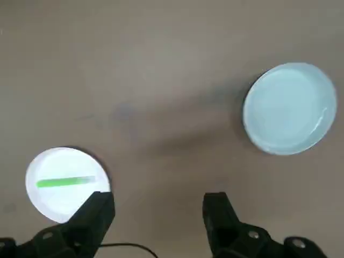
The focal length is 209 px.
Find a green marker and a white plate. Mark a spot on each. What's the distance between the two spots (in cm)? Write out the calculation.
Green marker: pixel (65, 183), depth ≈ 46.6 cm
White plate: pixel (60, 200), depth ≈ 47.4 cm
Difference across the image ≈ 4.5 cm
Depth difference = 47.4 − 46.6 = 0.8 cm
Distance = √(difference across the image² + depth difference²) = √(4.5² + 0.8²) = 4.6 cm
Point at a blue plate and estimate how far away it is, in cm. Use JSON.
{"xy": [290, 109], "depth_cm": 42.8}
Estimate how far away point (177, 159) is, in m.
0.456
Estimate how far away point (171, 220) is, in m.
0.487
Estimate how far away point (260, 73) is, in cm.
41.9
